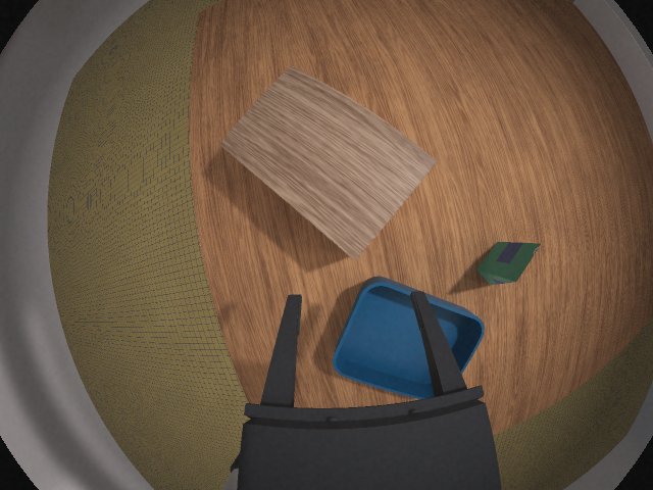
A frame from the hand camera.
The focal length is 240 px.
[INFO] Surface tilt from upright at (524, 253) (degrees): 0
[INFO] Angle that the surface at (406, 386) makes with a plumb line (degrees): 0
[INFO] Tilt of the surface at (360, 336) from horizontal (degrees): 0
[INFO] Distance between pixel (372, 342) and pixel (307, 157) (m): 0.20
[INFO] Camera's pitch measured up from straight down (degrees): 9
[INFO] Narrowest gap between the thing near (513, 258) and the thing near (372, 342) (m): 0.04
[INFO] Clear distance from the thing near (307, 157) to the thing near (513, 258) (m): 0.12
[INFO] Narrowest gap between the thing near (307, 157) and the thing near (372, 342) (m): 0.03
